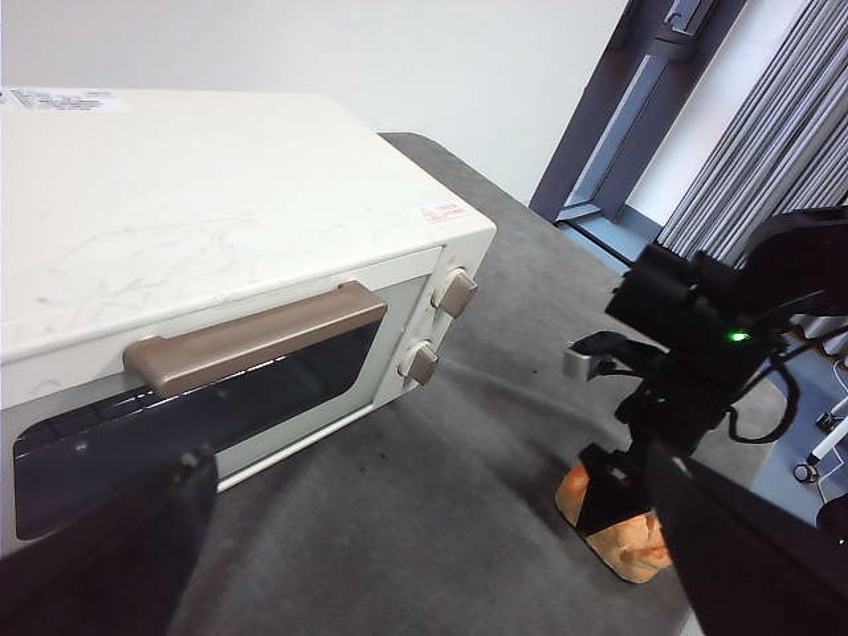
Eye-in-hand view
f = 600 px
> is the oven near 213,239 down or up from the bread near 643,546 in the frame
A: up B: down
A: up
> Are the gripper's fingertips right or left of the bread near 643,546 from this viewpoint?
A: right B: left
B: left
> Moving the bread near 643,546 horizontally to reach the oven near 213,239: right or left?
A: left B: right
A: left
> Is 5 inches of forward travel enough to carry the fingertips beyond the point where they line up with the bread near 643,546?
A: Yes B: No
B: No
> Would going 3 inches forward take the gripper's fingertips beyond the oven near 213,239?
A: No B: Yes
A: No
